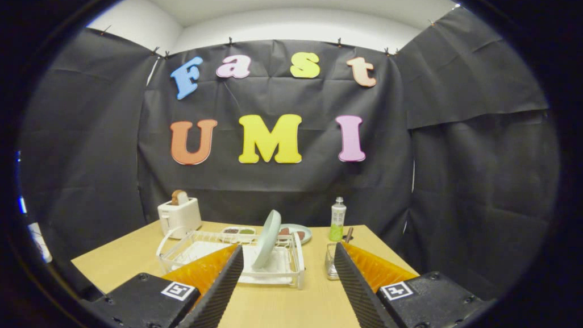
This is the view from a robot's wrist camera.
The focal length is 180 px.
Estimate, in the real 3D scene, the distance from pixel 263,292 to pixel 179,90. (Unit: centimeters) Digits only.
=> 132.5
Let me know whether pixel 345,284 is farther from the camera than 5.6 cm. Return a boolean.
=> true
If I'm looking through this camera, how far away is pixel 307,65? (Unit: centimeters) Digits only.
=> 103.2
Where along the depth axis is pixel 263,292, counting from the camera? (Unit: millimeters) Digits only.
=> 349
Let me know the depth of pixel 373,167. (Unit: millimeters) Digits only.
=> 1012
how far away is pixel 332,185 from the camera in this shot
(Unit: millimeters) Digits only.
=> 1000
